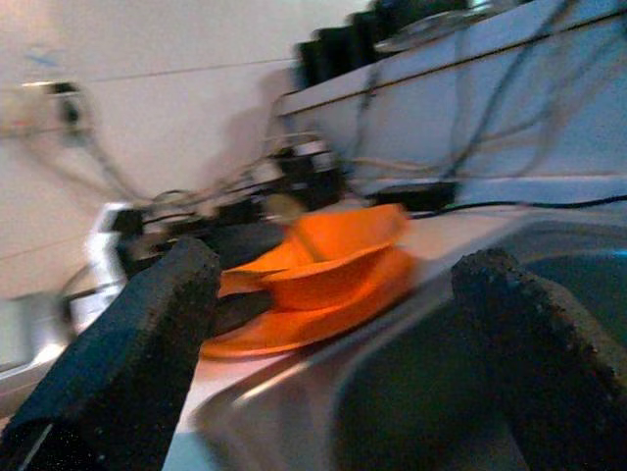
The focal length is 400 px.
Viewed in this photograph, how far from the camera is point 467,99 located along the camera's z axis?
0.506 m

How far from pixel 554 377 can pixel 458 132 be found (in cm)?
51.9

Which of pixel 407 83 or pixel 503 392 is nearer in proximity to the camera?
pixel 503 392

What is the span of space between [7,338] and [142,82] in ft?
2.284

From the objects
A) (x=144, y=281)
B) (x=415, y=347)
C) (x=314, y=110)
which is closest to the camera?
(x=144, y=281)

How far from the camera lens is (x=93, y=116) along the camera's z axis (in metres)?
0.728

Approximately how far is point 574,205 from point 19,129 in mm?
845

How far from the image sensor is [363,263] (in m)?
0.297

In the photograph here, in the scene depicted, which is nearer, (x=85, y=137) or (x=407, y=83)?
(x=407, y=83)

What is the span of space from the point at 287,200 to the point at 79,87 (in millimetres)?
516

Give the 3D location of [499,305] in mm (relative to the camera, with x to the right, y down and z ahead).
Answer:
(39, 16, 81)

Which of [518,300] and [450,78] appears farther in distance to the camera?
[450,78]

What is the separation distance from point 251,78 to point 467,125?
554 mm

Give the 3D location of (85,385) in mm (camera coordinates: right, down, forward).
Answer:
(-31, 21, 53)

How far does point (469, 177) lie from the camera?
55.3 cm

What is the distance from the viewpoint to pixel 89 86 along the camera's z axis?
2.380ft

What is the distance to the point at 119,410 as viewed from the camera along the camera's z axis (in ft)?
0.187

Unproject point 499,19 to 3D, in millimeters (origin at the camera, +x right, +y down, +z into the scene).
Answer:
(211, -241, 441)

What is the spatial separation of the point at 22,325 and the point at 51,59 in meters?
0.671

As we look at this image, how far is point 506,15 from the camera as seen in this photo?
1.418 feet

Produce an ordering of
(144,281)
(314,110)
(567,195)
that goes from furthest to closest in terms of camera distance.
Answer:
(314,110) → (567,195) → (144,281)

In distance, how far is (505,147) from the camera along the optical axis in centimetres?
49.4

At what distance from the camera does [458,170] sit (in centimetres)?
55.5
